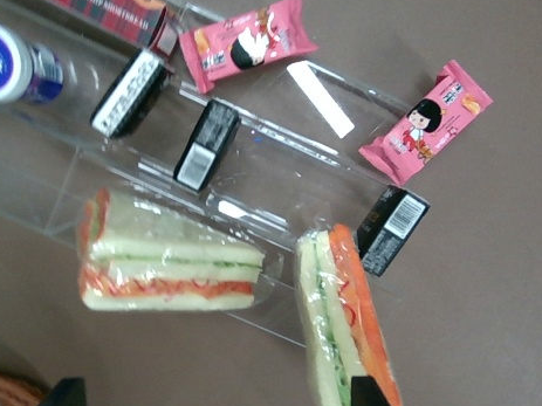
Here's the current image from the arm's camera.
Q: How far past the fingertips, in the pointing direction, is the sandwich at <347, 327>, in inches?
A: 6 in
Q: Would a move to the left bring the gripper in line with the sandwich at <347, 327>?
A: no
